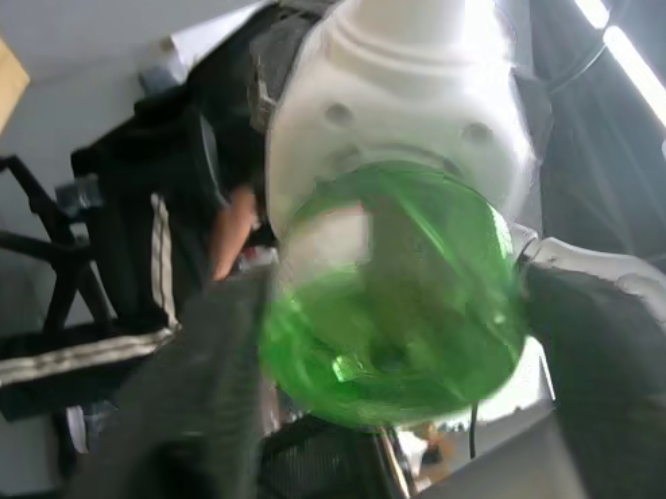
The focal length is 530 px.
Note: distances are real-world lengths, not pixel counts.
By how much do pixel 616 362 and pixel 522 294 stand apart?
0.024m

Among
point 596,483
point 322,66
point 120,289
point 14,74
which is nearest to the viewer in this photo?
point 596,483

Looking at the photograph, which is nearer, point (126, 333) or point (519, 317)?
point (519, 317)

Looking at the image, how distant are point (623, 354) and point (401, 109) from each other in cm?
5.6

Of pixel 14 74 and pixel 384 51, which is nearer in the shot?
pixel 384 51

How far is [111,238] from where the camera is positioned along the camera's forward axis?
92.1cm

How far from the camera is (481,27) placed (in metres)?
0.095

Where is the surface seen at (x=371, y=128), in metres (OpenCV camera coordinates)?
(0.007, -0.023, 0.101)

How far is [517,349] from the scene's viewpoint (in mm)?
92

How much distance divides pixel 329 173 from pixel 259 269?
26 millimetres

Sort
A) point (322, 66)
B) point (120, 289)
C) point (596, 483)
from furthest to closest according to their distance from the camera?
point (120, 289) → point (322, 66) → point (596, 483)

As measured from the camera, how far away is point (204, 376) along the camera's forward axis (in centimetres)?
6.9

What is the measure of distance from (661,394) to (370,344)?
0.047 metres

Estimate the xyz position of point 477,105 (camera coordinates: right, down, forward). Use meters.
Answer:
(0.026, -0.026, 0.096)

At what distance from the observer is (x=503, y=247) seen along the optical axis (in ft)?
0.297

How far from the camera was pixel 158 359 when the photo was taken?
76 mm

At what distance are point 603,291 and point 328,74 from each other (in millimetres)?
61

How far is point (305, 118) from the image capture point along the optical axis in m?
0.102

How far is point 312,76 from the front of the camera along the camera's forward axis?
0.101m

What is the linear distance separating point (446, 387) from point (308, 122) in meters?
0.056

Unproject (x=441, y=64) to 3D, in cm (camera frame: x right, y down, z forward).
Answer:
(1.9, -3.3, 9.4)

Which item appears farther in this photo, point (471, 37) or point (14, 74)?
point (14, 74)

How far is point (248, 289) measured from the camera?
8.7 centimetres
